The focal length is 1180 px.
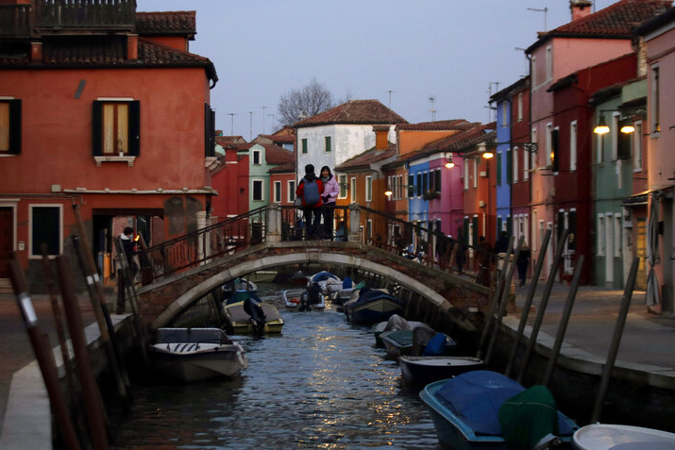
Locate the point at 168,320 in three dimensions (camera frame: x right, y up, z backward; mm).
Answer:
(-3218, -1817, -22316)

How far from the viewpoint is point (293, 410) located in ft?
52.9

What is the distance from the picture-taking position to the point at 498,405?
1244 centimetres

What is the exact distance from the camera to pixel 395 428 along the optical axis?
1467 cm

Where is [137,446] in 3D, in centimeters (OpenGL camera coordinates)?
(-224, -248, -1310)

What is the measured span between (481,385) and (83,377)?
6.95 meters

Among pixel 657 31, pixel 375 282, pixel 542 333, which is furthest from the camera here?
pixel 375 282

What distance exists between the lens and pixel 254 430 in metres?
14.4

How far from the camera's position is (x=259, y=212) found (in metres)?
24.3

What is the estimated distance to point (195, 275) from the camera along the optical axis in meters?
22.4

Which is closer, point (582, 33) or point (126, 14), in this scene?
point (126, 14)

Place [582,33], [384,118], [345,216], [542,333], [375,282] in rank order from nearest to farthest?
[542,333] < [345,216] < [582,33] < [375,282] < [384,118]

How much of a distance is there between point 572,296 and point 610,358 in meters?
1.76

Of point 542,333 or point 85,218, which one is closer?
point 542,333

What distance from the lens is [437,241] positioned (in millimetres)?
23303

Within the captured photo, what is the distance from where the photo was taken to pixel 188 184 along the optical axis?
1060 inches

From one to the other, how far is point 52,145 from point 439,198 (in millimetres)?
25145

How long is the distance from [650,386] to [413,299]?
65.7 ft

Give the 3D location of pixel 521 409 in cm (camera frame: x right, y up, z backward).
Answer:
(183, -184, -1182)

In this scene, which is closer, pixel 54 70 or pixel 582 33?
pixel 54 70

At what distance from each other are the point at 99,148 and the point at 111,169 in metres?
0.55

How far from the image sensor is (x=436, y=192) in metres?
48.7

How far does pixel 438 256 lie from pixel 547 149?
11233 mm
